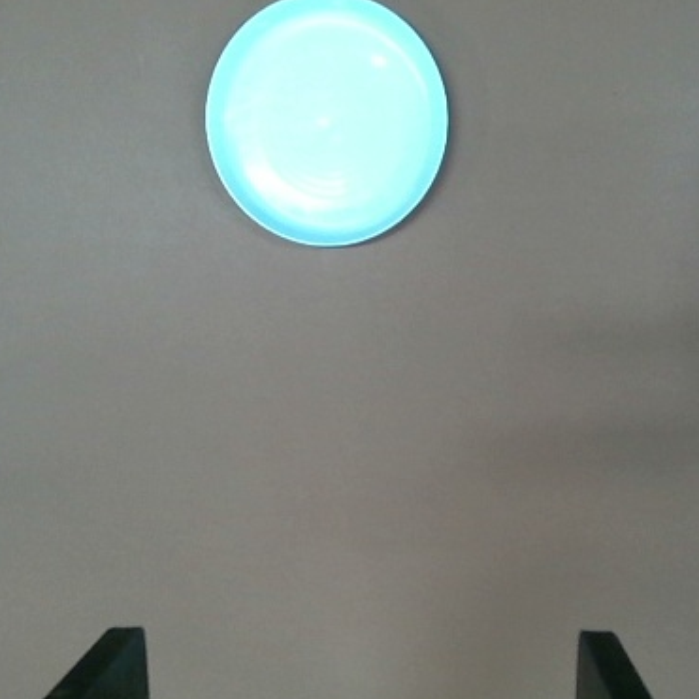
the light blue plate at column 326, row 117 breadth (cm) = 18.6
